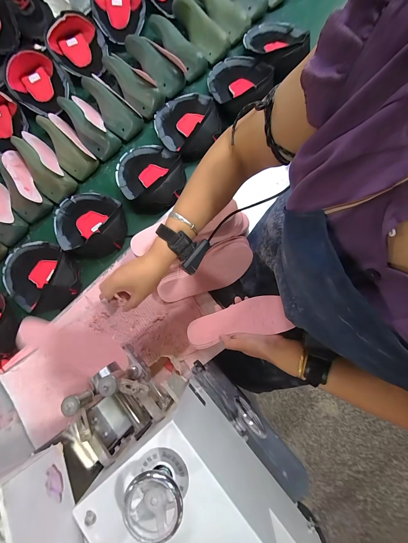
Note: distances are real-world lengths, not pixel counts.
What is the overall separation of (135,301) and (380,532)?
1.53 meters

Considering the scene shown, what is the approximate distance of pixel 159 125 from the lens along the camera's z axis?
2.309ft

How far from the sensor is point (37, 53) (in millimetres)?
740

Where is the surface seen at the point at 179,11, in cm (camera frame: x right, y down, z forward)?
(-8.3, -88.2, 76.2)

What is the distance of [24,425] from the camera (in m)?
0.54

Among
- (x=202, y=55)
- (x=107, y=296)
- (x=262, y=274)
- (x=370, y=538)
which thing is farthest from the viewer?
(x=370, y=538)

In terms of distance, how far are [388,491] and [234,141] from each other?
158.6 centimetres

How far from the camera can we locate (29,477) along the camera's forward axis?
0.864 feet

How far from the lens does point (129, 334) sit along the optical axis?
590mm

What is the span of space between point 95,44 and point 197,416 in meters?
1.17

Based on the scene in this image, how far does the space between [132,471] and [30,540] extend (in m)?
0.11

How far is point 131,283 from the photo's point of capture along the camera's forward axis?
0.38m

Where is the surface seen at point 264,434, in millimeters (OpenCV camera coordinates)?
(128, 344, 475)

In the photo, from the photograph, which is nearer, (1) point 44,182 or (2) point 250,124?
(2) point 250,124

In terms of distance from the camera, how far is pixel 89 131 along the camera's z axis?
0.71m

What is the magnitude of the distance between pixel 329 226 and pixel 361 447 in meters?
1.35

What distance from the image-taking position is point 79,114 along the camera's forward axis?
0.69 m

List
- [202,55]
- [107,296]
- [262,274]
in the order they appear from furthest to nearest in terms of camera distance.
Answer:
1. [202,55]
2. [262,274]
3. [107,296]

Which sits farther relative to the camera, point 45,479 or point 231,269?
point 231,269

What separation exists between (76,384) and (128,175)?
60.7cm

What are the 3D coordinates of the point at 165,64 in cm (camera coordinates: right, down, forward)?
(-12.2, -66.1, 71.9)

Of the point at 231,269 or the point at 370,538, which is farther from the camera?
the point at 370,538

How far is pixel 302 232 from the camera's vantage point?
0.879 ft
